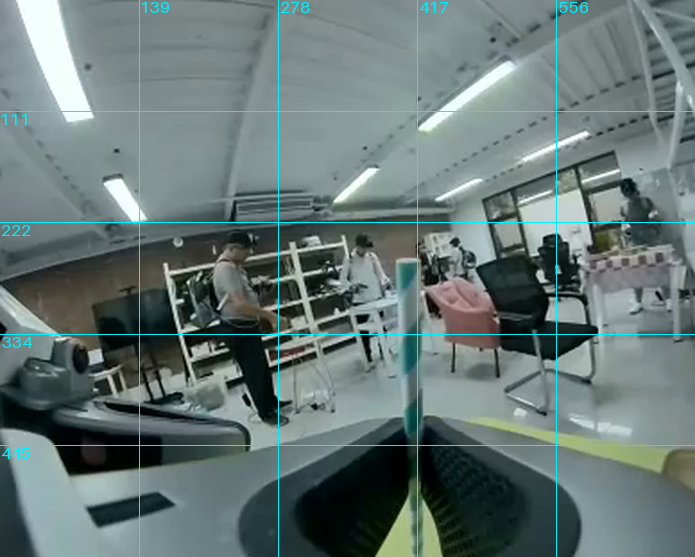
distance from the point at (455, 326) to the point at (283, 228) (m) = 3.91
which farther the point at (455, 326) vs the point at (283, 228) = point at (283, 228)
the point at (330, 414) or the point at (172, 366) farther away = point at (172, 366)
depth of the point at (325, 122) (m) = 2.96
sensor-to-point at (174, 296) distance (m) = 3.97
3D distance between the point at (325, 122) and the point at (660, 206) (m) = 5.10
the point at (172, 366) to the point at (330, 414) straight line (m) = 3.21
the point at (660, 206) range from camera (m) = 2.40
